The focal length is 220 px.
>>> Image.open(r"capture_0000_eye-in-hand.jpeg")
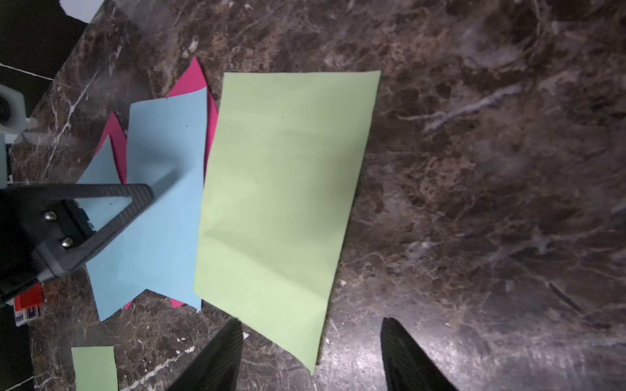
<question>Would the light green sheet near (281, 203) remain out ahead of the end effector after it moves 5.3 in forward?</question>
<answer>No.</answer>
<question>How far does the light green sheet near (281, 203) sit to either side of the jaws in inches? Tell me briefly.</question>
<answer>Approximately 1.0 in left.</answer>
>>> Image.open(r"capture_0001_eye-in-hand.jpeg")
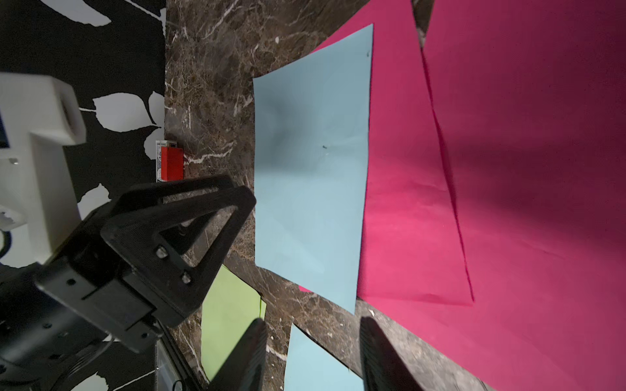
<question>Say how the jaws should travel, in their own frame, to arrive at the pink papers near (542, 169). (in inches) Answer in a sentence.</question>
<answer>The pink papers near (542, 169) are 4.7 in right, 2.0 in up and 1.8 in forward.</answer>
